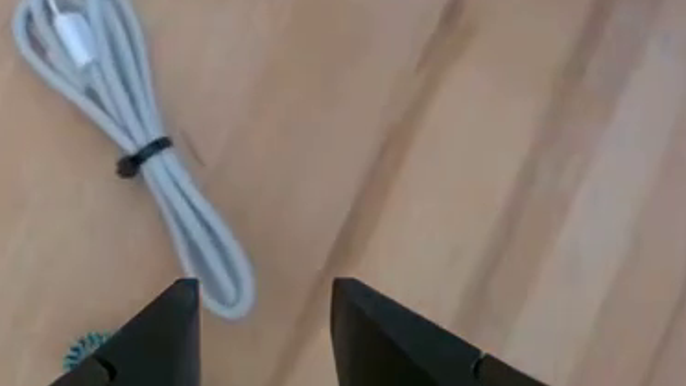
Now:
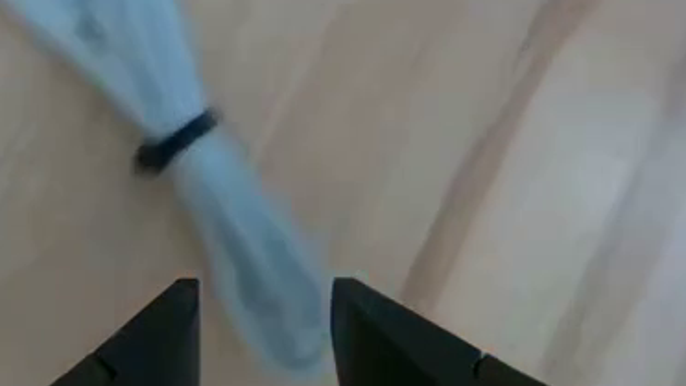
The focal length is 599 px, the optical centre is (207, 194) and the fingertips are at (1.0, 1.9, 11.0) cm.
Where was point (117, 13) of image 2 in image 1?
[102, 83]
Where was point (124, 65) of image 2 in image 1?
[109, 112]
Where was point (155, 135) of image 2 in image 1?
[129, 154]
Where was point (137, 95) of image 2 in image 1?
[117, 130]
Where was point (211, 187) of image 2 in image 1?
[165, 189]
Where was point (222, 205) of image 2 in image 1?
[172, 201]
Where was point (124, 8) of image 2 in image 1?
[106, 79]
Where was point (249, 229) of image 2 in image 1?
[190, 218]
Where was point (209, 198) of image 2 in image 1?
[164, 196]
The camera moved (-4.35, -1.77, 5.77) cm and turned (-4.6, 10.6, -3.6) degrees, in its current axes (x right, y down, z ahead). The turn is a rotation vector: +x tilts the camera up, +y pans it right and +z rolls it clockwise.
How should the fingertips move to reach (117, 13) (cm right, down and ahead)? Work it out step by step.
In image 1: (102, 83)
Lens distortion: small
With the camera's turn undone = (102, 83) rotated by (4.6, -10.6, 3.6) degrees = (-11, 15)
Parallax in x = -11 - 117 = -128 px
Pixels from centre = -11 - 207 = -218 px
Depth = (focal length × move right - pixels from centre × move ahead) / parallax = (599 × (-4.35) - (-218) × 5.77) / (-128) = (-2605.65 - (-1257.86)) / (-128) = -1347.79 / (-128) = 10.5 cm
Right of the camera = (x - centre x) × depth / focal length = (117 - 207) × 10.5 / 599 = -1.6 cm
Down from the camera = (y - centre y) × depth / focal length = (13 - 194) × 10.5 / 599 = -3.2 cm
Offset = (right, down, depth) - fingertips = (-1.6, -3.2, 10.5) - (1.0, 1.9, 11.0) = (-2.6, -5.1, -0.5) cm
Between the fingers? no
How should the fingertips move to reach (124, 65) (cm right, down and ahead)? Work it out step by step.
In image 1: (109, 112)
Lens distortion: small
With the camera's turn undone = (109, 112) rotated by (4.6, -10.6, 3.6) degrees = (-5, 47)
Parallax in x = -5 - 124 = -129 px
Pixels from centre = -5 - 207 = -212 px
Depth = (focal length × move right - pixels from centre × move ahead) / parallax = (599 × (-4.35) - (-212) × 5.77) / (-129) = (-2605.65 - (-1223.24)) / (-129) = -1382.41 / (-129) = 10.7 cm
Right of the camera = (x - centre x) × depth / focal length = (124 - 207) × 10.7 / 599 = -1.5 cm
Down from the camera = (y - centre y) × depth / focal length = (65 - 194) × 10.7 / 599 = -2.3 cm
Offset = (right, down, depth) - fingertips = (-1.5, -2.3, 10.7) - (1.0, 1.9, 11.0) = (-2.5, -4.2, -0.3) cm
Between the fingers? no
